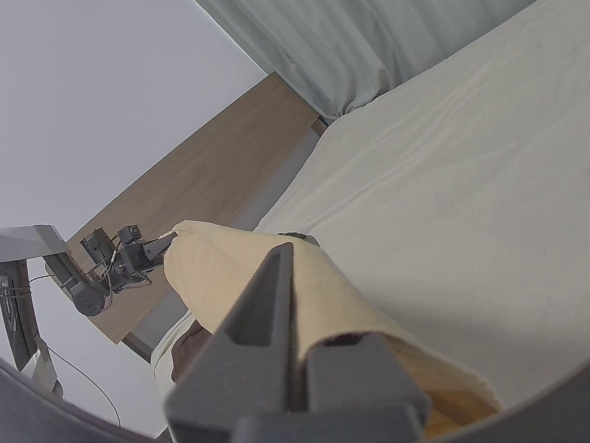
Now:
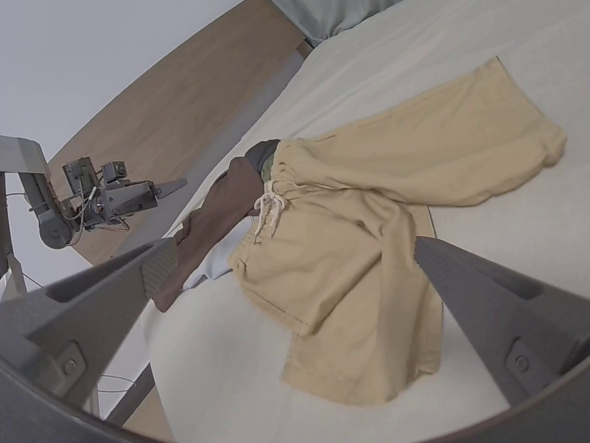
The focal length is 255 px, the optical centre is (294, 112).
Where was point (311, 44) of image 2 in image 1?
[325, 122]
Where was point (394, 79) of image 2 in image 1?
[404, 177]
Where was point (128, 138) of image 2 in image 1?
[149, 220]
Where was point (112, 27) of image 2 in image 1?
[134, 109]
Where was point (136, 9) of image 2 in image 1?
[157, 92]
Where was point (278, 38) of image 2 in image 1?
[293, 118]
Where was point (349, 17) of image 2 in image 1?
[361, 95]
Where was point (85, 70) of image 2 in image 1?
[108, 150]
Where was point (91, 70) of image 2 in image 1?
[114, 151]
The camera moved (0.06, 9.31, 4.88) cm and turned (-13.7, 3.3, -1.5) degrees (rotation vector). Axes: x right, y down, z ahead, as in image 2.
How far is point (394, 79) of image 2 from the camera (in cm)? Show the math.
Match in image 1: (404, 177)
Lens distortion: too large to triangulate
Depth ≈ 55.0 cm
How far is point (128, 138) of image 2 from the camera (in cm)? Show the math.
Match in image 1: (149, 220)
Lens distortion: too large to triangulate
Depth ≈ 86.8 cm
